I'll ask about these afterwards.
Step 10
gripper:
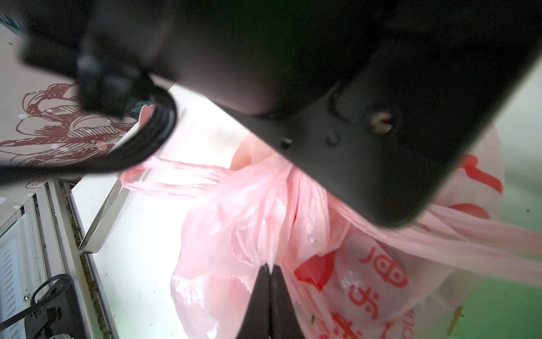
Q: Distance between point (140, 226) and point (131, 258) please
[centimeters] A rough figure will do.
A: 4cm
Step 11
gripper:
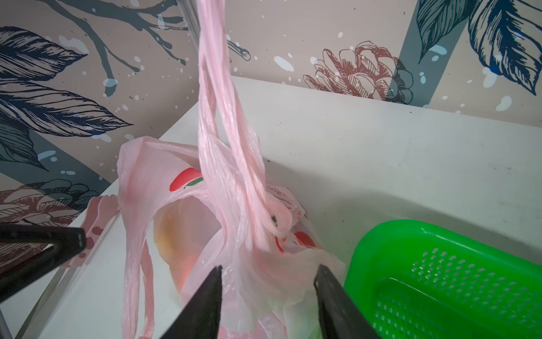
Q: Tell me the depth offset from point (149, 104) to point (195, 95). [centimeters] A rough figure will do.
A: 12cm
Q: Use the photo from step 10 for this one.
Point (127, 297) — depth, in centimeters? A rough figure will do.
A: 25cm
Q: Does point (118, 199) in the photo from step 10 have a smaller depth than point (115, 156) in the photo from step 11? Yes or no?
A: Yes
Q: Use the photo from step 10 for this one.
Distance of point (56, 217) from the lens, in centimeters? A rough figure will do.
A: 34cm
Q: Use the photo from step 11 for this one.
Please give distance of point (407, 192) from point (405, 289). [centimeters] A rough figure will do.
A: 14cm
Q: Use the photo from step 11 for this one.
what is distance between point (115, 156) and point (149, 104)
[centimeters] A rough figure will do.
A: 16cm
